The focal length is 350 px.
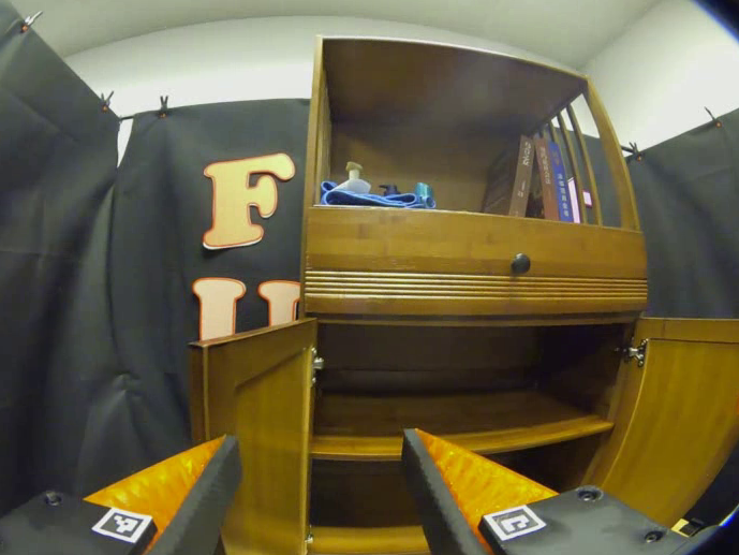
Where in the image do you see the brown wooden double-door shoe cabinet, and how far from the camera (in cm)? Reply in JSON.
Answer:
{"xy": [471, 266], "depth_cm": 42.7}

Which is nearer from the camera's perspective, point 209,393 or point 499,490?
point 499,490

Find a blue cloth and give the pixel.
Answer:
[374, 199]

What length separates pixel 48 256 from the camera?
0.594 meters

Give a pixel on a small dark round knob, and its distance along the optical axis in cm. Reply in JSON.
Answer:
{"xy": [520, 263], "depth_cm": 42.0}

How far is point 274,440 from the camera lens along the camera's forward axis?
0.905 ft

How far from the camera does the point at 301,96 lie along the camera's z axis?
1.053 meters

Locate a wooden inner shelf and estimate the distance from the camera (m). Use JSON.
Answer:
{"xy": [460, 422], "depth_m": 0.574}

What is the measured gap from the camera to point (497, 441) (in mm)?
474

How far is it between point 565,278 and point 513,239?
104 millimetres

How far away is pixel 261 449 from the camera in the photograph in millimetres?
237

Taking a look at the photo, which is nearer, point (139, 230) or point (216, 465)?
point (216, 465)

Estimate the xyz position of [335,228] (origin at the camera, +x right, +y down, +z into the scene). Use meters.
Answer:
(-0.043, -0.071, 0.429)

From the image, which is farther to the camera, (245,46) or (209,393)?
(245,46)

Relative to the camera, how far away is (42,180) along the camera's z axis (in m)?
0.550

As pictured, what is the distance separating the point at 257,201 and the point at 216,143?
0.299 metres

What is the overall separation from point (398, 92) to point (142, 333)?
1.050m

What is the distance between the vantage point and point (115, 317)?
831 millimetres

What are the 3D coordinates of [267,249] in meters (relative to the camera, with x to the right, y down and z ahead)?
(-0.287, -0.091, 0.939)

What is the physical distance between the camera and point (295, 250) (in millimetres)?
942

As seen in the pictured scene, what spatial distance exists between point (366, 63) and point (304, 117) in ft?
1.626
